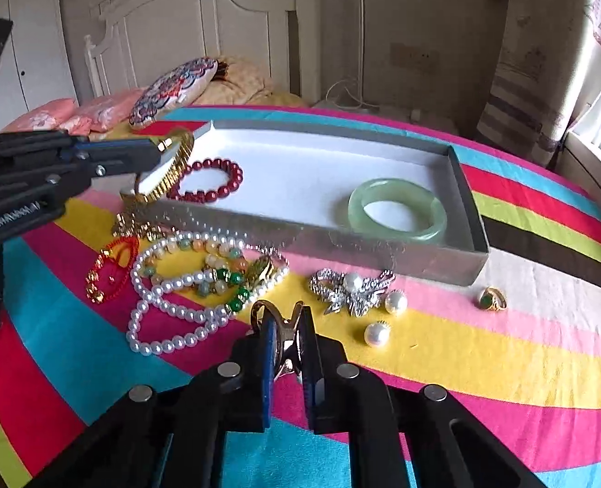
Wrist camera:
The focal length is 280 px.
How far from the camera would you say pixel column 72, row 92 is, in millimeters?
approx. 1434 mm
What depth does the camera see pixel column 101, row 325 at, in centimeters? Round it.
approx. 15 cm
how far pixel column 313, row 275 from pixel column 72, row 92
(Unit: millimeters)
approx. 2506 mm
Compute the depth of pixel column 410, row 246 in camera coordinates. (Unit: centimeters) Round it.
approx. 16 cm
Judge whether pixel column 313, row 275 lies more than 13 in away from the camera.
no
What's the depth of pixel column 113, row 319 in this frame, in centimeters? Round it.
approx. 15 cm
